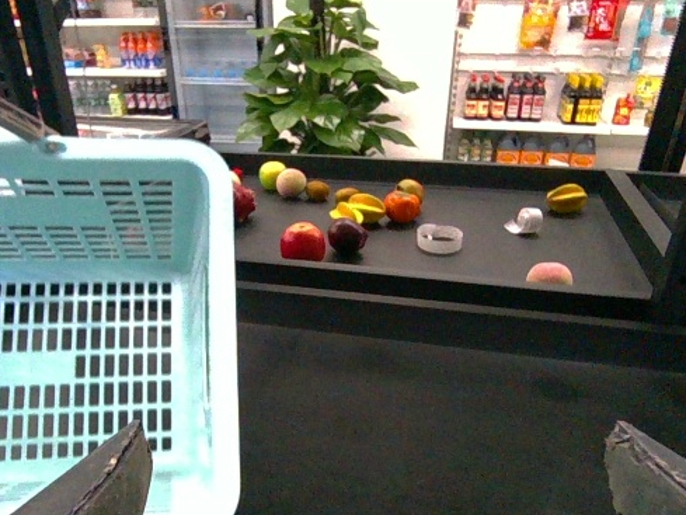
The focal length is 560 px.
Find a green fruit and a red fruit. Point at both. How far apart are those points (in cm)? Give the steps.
Green fruit: pixel (270, 169), depth ≈ 154.1 cm
Red fruit: pixel (300, 239), depth ≈ 113.5 cm
Gap across the image ≈ 26.3 cm
Depth gap = 154.1 − 113.5 = 40.6 cm
Distance = √(gap across the image² + depth gap²) = √(26.3² + 40.6²) = 48.4 cm
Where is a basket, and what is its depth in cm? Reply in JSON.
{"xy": [61, 267], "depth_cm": 49.5}
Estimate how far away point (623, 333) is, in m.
0.81
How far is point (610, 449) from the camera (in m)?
0.10
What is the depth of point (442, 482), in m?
0.65
